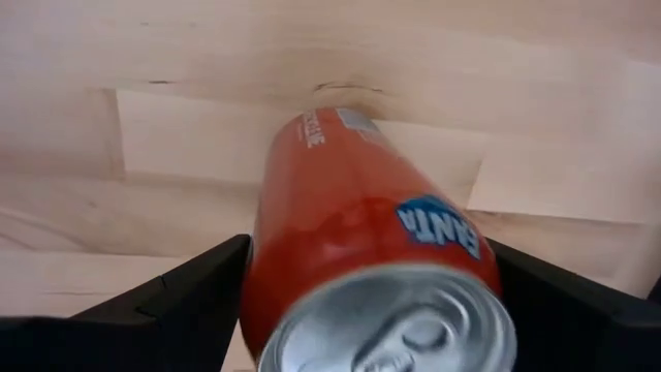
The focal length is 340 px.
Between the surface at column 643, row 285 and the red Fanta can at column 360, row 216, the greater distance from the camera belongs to the surface at column 643, row 285.
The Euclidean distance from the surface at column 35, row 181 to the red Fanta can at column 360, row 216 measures 178 millimetres.
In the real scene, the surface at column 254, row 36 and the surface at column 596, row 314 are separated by 148 millimetres, point to point.
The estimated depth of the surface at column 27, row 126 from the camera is 153 millimetres.
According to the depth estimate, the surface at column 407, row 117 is 168 millimetres from the camera.
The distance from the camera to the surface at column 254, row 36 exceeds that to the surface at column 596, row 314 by 87 millimetres.
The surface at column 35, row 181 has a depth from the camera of 164 millimetres.
